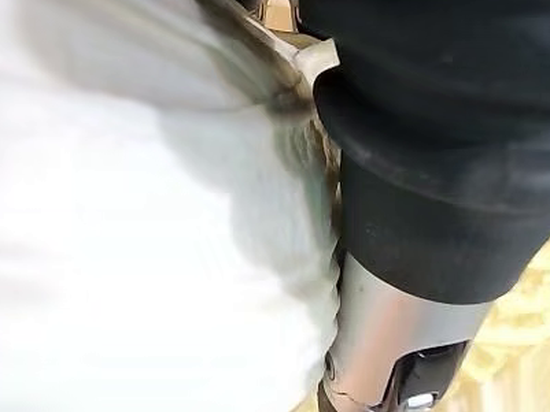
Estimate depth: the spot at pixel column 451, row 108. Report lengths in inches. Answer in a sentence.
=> The estimated depth of the spot at pixel column 451, row 108 from the camera is 2.5 inches.
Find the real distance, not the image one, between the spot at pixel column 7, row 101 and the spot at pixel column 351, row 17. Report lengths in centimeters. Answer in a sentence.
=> The segment joining the spot at pixel column 7, row 101 and the spot at pixel column 351, row 17 has a length of 6.0 centimeters.
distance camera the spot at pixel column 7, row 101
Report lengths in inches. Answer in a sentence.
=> From the viewpoint of this photo, the spot at pixel column 7, row 101 is 3.0 inches away.
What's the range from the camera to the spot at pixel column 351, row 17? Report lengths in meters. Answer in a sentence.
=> From where the picture was taken, the spot at pixel column 351, row 17 is about 0.063 meters away.
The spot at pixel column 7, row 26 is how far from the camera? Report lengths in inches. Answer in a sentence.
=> Seen from the camera, the spot at pixel column 7, row 26 lies at a depth of 3.0 inches.
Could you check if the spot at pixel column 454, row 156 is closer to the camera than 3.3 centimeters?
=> no
